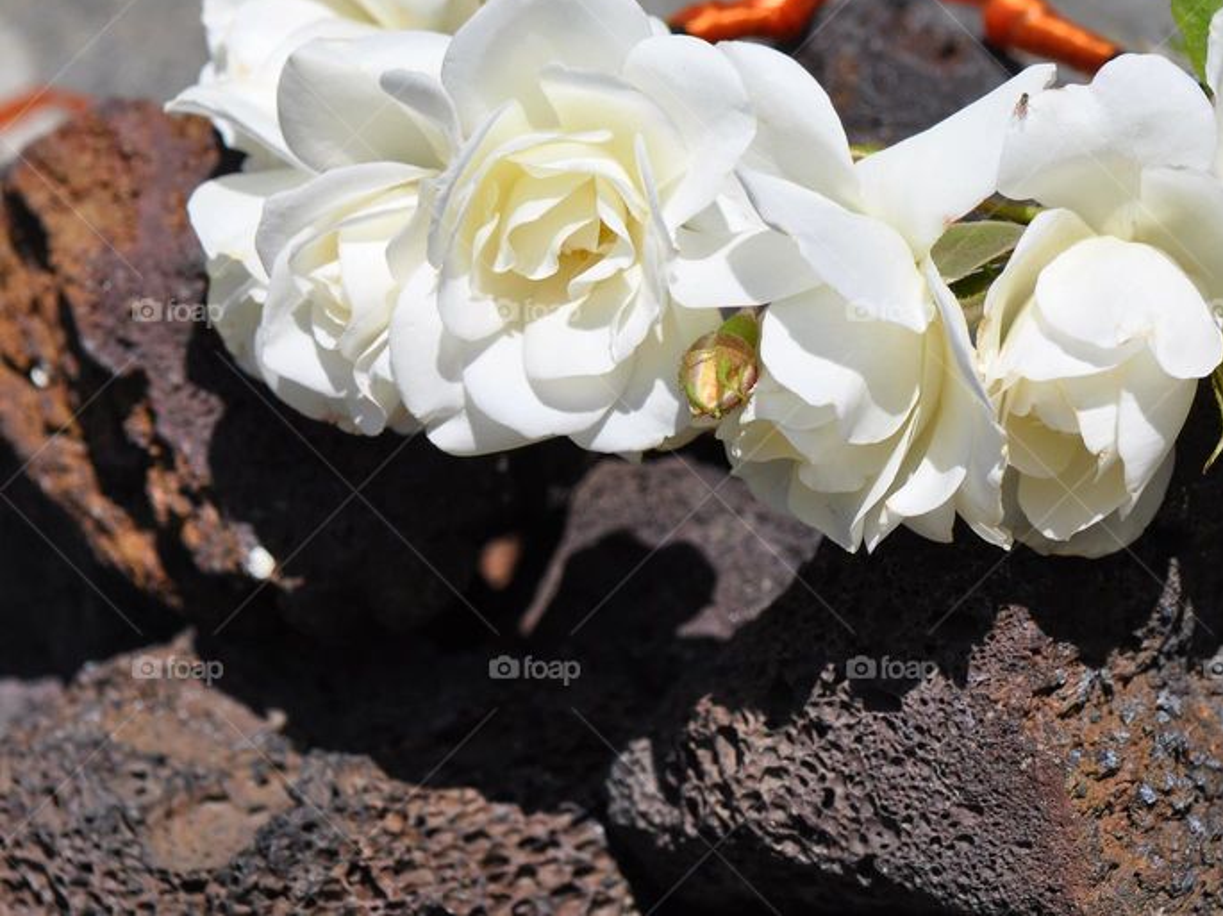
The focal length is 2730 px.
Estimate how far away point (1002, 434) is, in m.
0.41
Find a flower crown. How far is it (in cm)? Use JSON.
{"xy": [823, 263], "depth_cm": 40.7}
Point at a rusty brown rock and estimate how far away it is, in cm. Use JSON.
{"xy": [1073, 722], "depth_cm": 45.6}
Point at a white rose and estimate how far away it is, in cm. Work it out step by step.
Location: (1120, 302)
Edges: (1077, 552), (1163, 59)
Size in the image = √((1163 - 1077)² + (552 - 59)²) = 500 px
Physical size ≈ 7.7 cm
Depth = focal length × physical size / size in the image = 2730 × 7.7 / 500 = 42.0 cm
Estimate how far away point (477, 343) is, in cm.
43.2
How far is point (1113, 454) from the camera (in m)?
0.42
